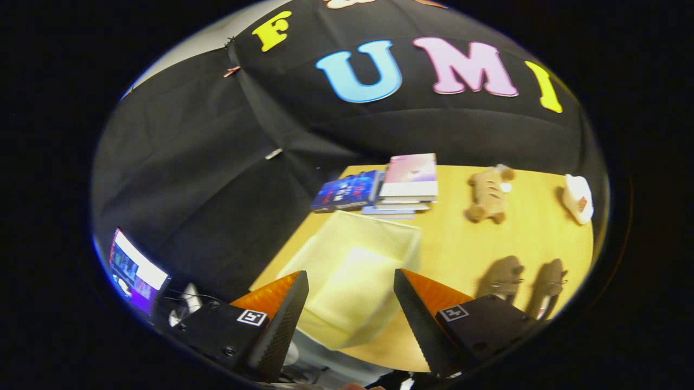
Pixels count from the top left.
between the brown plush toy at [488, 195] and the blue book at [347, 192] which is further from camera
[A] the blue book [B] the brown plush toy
[A]
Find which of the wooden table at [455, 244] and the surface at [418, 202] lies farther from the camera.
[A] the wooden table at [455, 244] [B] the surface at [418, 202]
[B]
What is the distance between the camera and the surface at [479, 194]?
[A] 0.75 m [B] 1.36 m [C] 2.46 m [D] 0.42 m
[D]
